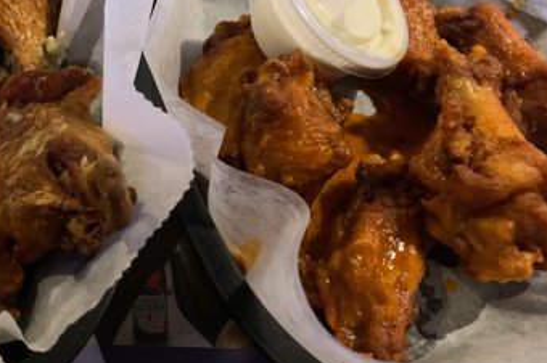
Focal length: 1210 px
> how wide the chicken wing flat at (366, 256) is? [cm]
roughly 4.2cm
